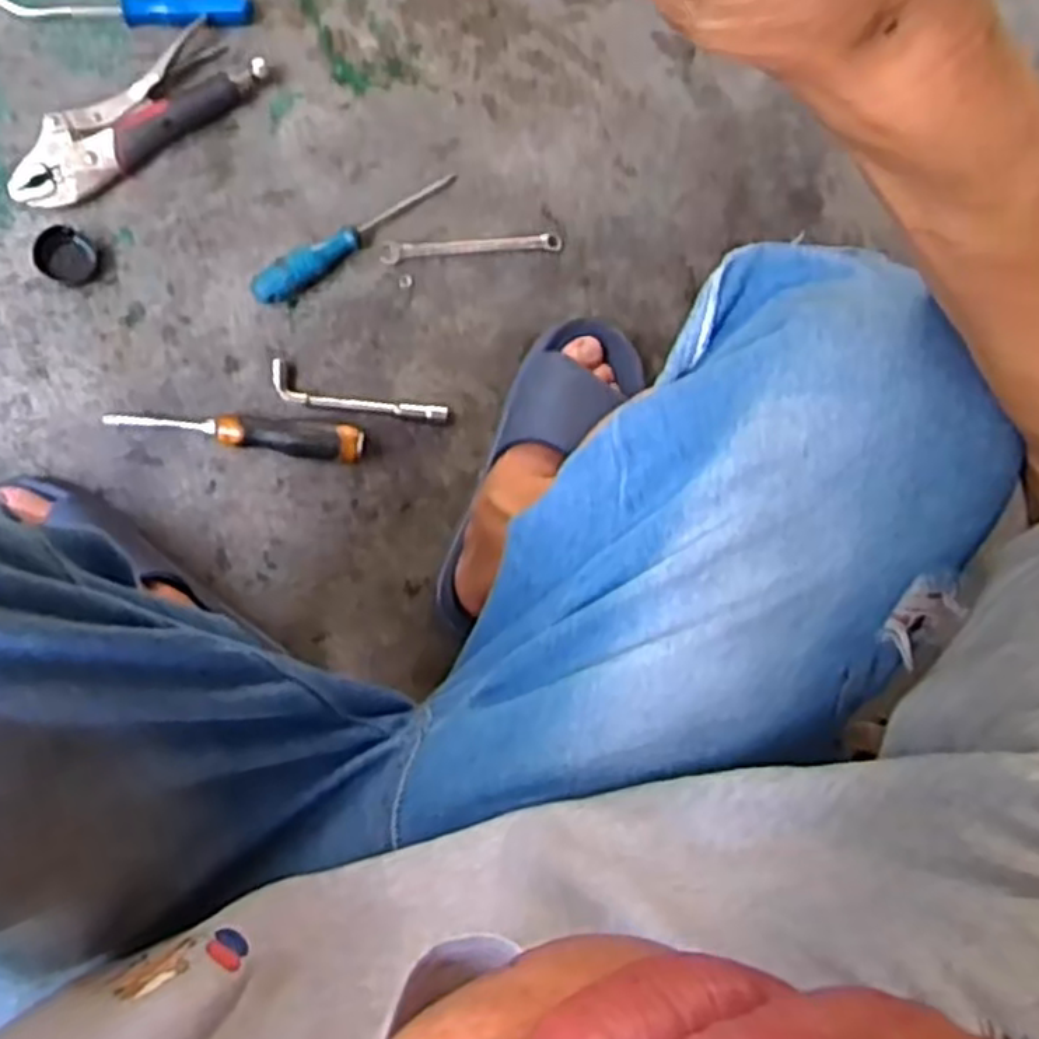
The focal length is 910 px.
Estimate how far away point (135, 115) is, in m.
0.71
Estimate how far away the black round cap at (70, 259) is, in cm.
70.8
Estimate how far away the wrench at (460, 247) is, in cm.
78.2
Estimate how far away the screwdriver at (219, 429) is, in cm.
71.7
